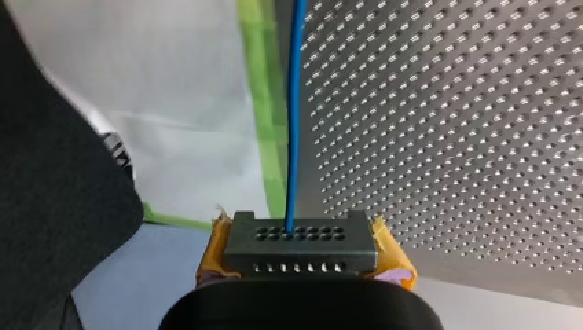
[request] Do you think the spot at (455,32) or the spot at (215,40) is closer to the camera?
A: the spot at (215,40) B: the spot at (455,32)
[reply] B
[request] Figure out whether the spot at (114,179) or the spot at (231,114) is nearer the camera.
A: the spot at (114,179) B: the spot at (231,114)
[reply] B
[request] Measure how far the spot at (231,114) and the spot at (455,32) are from each other.
A: 39.2 cm B: 27.6 cm C: 13.6 cm D: 19.4 cm
[reply] B
[request] Estimate depth: the spot at (215,187).
A: 33.8 cm B: 63.3 cm
[reply] B
[request] How far is the spot at (30,182) from where the picture was taken?
A: 29.2 cm B: 58.0 cm
[reply] B
